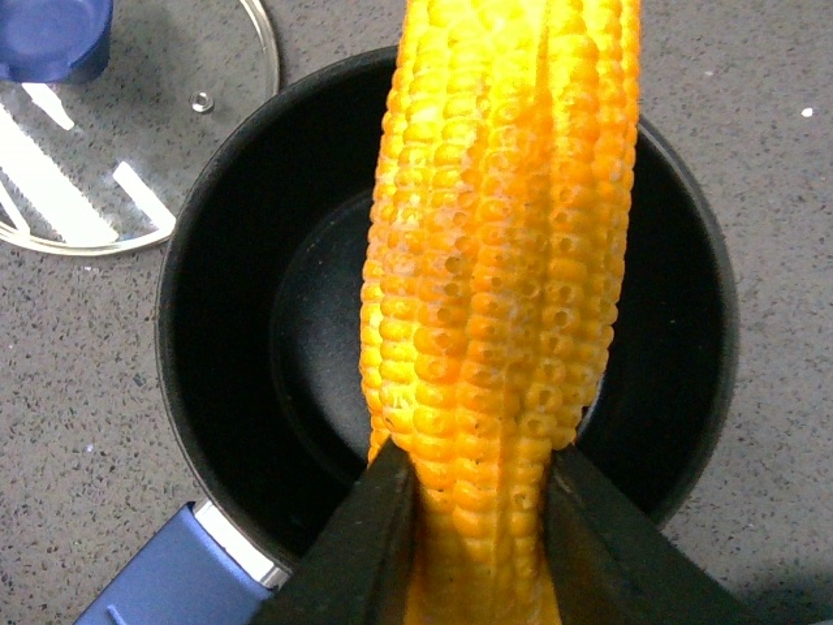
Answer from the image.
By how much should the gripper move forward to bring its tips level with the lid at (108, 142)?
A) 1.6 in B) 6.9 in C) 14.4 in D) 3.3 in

B

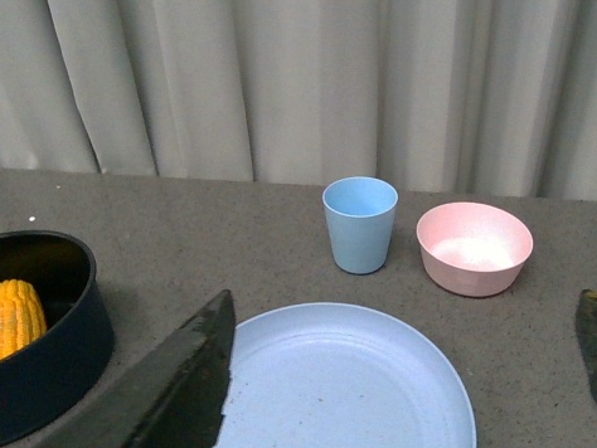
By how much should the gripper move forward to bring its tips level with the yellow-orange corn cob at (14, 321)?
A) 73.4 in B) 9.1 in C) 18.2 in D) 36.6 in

B

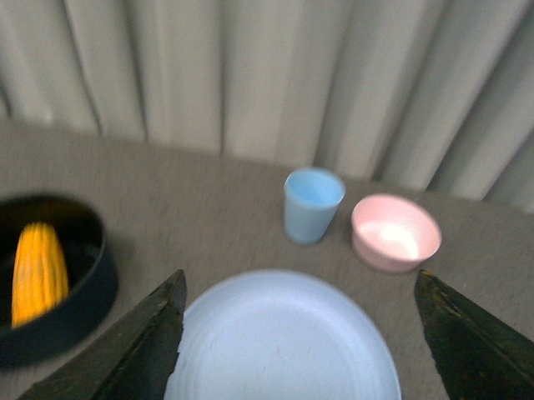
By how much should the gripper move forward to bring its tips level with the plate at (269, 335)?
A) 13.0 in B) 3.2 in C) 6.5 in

C

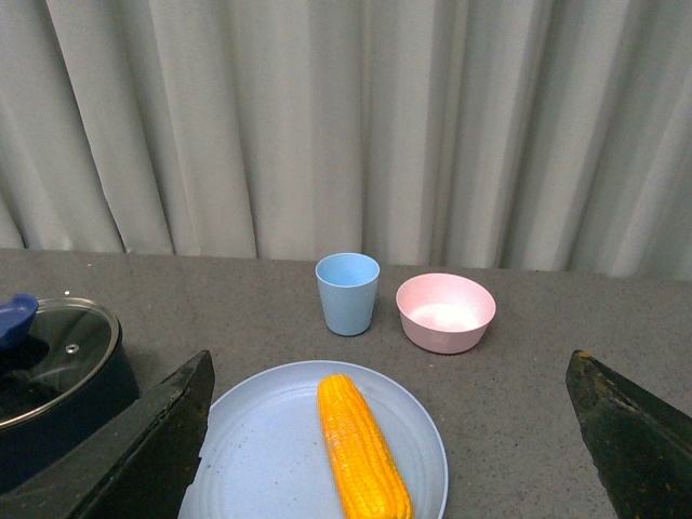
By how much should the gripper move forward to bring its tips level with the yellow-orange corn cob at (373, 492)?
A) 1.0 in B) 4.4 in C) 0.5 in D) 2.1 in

B

